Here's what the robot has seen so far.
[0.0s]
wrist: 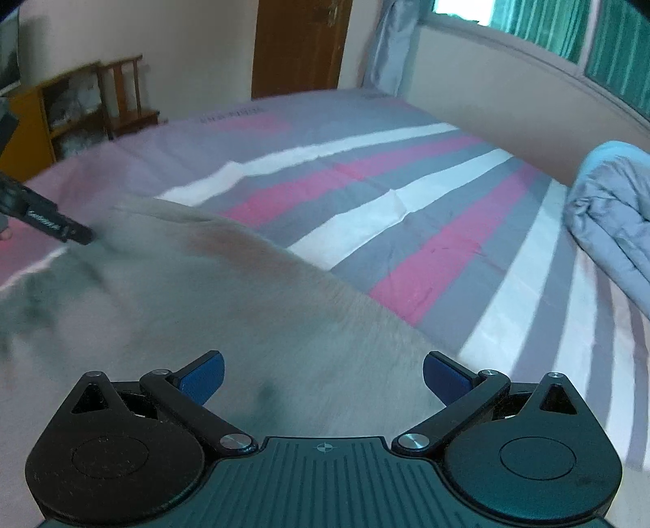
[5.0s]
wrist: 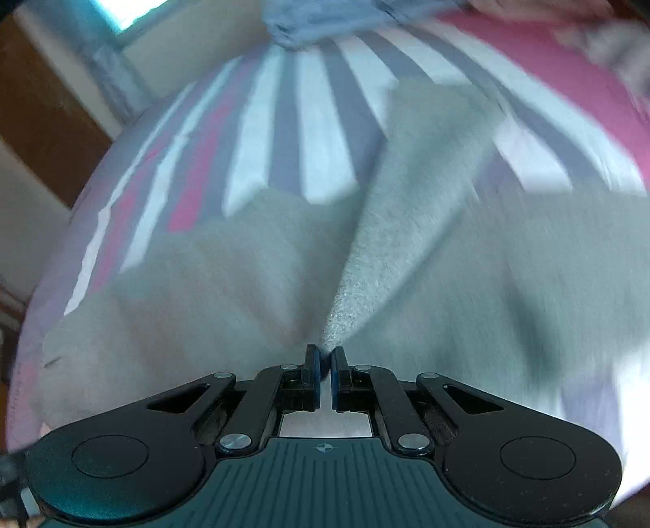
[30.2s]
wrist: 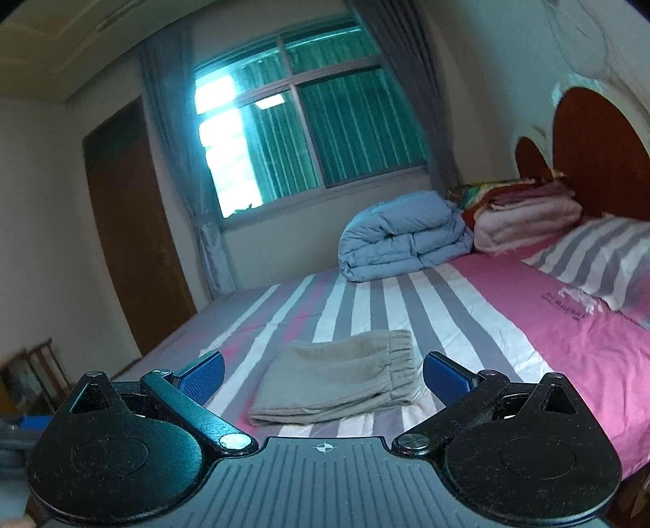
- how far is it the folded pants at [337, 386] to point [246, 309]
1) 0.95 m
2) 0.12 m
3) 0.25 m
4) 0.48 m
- 1
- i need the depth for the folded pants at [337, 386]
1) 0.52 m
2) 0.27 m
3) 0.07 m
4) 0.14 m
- 1
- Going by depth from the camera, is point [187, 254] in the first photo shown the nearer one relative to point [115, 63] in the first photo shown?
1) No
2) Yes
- 2
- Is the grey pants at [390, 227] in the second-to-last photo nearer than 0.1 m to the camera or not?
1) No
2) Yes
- 1
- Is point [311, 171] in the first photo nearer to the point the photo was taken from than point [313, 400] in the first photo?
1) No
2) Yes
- 1
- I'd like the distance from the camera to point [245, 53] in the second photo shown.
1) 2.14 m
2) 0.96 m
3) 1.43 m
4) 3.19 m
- 2
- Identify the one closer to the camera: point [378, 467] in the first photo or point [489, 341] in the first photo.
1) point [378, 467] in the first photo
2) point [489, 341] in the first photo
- 1
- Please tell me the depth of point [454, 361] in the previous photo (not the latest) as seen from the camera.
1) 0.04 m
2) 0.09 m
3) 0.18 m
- 3
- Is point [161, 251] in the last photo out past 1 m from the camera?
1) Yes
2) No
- 1
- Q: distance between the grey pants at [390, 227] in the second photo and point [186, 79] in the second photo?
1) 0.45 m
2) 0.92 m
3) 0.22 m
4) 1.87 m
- 4
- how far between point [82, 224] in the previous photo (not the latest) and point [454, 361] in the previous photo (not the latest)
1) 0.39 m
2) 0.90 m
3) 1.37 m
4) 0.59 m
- 2
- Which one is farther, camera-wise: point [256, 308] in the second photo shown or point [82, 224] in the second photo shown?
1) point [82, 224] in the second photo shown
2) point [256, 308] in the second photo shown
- 1
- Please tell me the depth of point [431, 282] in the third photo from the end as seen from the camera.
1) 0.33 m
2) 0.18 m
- 1
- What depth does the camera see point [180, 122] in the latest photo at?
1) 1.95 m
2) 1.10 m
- 1
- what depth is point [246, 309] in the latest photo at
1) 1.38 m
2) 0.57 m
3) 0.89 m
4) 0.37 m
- 1
